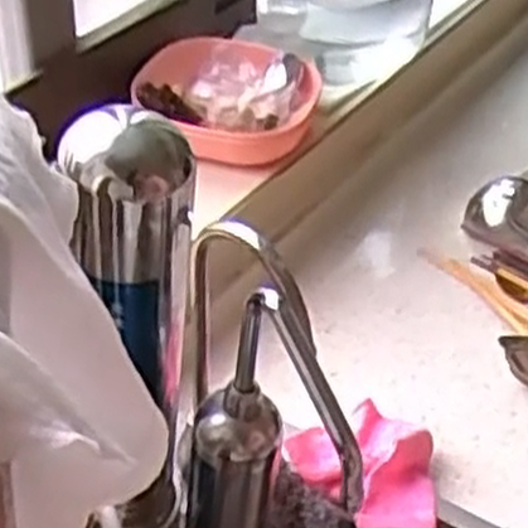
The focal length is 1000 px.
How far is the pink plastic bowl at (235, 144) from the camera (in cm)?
81.6
